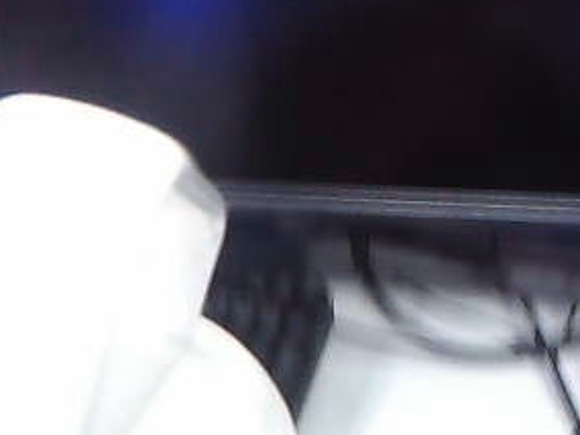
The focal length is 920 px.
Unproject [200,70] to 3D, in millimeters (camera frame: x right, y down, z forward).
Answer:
(-47, -77, 507)

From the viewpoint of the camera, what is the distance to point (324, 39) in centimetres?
48.4

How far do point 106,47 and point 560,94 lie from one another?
0.238 m

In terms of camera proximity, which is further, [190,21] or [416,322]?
[416,322]

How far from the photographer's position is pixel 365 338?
0.662 m

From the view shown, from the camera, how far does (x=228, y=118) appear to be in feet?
1.723

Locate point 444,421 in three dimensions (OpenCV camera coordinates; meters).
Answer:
(0.103, 0.137, 0.605)

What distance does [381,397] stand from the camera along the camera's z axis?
2.048ft

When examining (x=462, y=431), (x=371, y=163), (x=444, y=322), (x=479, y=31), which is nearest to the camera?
(x=479, y=31)

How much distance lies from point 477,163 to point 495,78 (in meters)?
0.056

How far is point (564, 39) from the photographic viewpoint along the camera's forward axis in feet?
1.520

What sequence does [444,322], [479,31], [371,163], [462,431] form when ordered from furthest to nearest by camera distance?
[444,322] → [462,431] → [371,163] → [479,31]

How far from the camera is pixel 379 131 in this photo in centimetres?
51.7

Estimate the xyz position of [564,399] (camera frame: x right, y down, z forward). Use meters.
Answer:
(0.184, 0.121, 0.600)

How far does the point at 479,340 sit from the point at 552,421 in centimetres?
8.1

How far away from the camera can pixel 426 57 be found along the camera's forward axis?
1.583 ft

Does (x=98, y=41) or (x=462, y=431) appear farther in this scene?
(x=462, y=431)

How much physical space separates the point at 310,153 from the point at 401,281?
0.196 metres

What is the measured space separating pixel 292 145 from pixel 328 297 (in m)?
0.136

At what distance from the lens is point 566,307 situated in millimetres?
664

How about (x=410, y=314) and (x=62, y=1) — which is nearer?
(x=62, y=1)

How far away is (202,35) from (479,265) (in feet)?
1.001

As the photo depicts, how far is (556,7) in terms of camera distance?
0.452m
